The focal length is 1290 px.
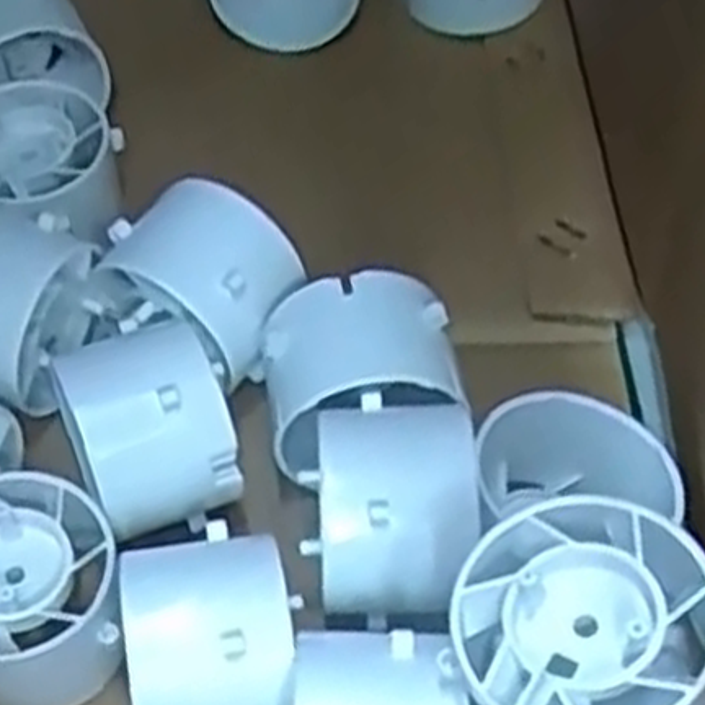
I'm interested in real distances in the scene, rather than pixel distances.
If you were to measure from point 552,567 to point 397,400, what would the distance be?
7.0cm

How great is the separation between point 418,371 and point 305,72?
0.250 m

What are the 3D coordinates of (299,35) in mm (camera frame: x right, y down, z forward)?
(-18, -103, 430)

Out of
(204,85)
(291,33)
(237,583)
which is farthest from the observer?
(204,85)

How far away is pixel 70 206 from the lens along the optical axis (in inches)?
14.26

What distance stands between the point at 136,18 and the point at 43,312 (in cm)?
18.8

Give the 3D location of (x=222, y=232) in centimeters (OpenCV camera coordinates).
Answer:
(-3.3, -3.0, 32.6)

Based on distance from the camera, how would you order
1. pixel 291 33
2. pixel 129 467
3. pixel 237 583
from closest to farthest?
pixel 237 583, pixel 129 467, pixel 291 33

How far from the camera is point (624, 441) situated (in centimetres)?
30.9

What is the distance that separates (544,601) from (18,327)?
0.149 m

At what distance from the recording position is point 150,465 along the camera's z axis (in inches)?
11.98

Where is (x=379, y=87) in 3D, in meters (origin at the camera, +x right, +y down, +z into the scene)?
(0.010, -0.107, 0.535)

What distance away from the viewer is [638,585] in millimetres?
243

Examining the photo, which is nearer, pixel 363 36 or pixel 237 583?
pixel 237 583

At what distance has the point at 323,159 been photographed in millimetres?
555

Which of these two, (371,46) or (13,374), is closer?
(13,374)

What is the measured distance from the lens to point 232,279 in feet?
1.049

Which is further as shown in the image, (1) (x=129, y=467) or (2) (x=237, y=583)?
(1) (x=129, y=467)

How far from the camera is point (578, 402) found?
0.310 meters

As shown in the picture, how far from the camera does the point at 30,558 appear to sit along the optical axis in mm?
295

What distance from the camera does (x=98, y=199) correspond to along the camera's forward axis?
1.212ft

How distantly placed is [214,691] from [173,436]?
0.064m

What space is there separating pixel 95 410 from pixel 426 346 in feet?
0.266
